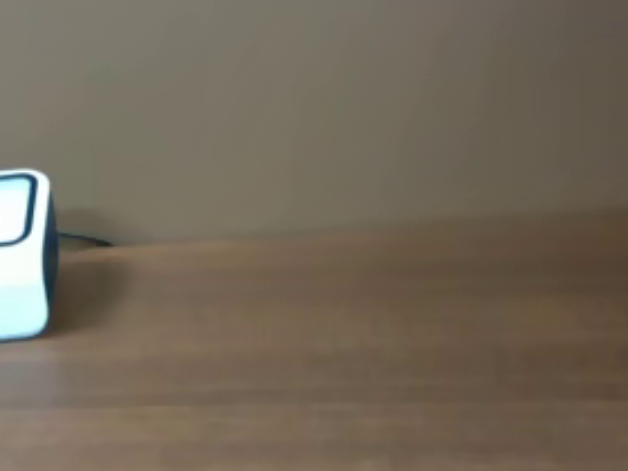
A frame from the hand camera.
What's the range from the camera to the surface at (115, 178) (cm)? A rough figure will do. 60 cm
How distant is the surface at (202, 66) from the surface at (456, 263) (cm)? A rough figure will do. 24 cm
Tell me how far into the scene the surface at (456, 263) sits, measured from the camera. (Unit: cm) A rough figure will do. 57 cm
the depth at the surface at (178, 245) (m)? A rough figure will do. 0.62 m
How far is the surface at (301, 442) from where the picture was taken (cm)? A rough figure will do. 39 cm
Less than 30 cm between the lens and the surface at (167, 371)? no
